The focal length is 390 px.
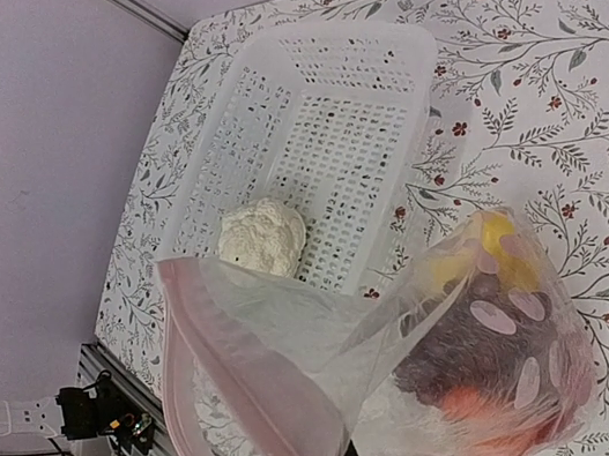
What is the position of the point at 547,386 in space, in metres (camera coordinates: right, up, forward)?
(0.171, -0.113, 0.227)

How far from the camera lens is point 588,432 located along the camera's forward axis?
0.251 m

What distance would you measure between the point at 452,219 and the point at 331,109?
0.216 metres

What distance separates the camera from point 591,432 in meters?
0.249

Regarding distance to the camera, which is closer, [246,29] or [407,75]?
[407,75]

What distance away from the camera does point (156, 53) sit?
77.6 cm

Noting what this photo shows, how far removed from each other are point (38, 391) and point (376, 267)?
2.531 feet

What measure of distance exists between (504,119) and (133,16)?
0.755 meters

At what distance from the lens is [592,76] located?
1.004 feet

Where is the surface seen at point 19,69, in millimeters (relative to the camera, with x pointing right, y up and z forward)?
(-527, 288, 553)

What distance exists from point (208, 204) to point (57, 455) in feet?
2.457

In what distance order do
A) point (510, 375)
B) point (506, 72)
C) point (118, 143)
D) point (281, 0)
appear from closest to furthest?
point (510, 375) < point (506, 72) < point (281, 0) < point (118, 143)

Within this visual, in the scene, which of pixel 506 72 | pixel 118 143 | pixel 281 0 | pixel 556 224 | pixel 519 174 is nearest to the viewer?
pixel 556 224

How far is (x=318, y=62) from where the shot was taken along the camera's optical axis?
1.461ft

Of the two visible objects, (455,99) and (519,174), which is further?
(455,99)

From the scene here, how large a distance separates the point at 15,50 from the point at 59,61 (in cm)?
9.6

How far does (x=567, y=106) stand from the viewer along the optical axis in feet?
1.045

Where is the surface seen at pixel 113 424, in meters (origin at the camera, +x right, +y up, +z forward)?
(-0.311, -0.318, 0.536)

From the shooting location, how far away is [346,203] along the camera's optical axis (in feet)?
1.457

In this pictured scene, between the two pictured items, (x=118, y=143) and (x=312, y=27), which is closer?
(x=312, y=27)

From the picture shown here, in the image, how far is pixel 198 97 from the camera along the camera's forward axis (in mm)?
670

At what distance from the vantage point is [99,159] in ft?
2.391

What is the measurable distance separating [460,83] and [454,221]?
0.156 meters
